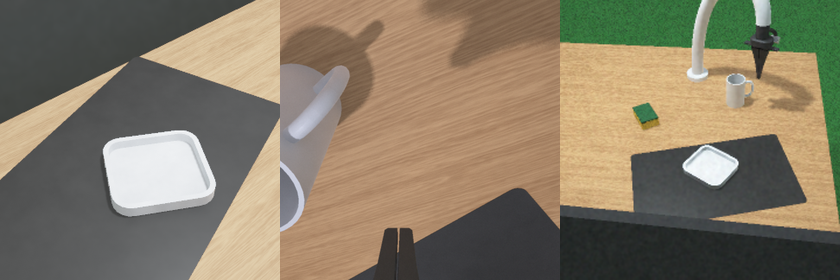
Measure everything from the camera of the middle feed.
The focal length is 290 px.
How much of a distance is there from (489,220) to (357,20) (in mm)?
244

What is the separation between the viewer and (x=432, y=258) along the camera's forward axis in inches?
14.19

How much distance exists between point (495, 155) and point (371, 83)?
0.439ft

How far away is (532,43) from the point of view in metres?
0.224

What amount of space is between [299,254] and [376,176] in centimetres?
16.0

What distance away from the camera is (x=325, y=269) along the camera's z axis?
36.8 cm

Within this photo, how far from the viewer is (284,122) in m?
0.160

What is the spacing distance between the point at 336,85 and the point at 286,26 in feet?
0.294

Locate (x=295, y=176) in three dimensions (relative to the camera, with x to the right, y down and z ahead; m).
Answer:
(-0.064, 0.018, 0.147)

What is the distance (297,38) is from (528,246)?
0.330 metres

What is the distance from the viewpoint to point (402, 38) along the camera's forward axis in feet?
0.712

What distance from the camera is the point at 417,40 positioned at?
218 millimetres

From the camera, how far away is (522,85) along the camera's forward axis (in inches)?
9.52

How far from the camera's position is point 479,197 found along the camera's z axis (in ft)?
1.012

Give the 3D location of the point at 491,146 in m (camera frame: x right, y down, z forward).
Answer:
(0.066, 0.006, 0.273)

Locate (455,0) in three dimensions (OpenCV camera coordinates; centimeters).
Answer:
(2.4, -9.7, 20.5)

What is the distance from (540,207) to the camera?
318 millimetres

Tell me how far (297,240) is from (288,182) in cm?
16.5
